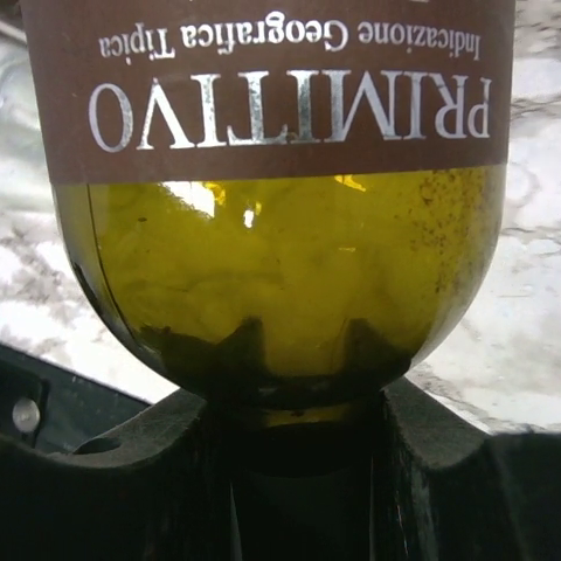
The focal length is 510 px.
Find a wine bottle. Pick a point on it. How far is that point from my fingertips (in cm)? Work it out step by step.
Where the fingertips would meet: at (309, 348), depth ~ 14.9 cm
Wine bottle: at (275, 134), depth ~ 6.8 cm
Forward = object depth - fingertip depth = 6.8 - 14.9 = -8.1 cm
Right of the fingertips ~ -0.2 cm
Down from the fingertips ~ -3.9 cm
Total distance = sqrt(forward**2 + right**2 + down**2) = sqrt((-8.1)**2 + (-0.2)**2 + (-3.9)**2) = 9.0 cm
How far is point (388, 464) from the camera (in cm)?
8.8
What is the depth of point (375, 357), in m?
0.085
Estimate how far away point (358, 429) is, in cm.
10.1
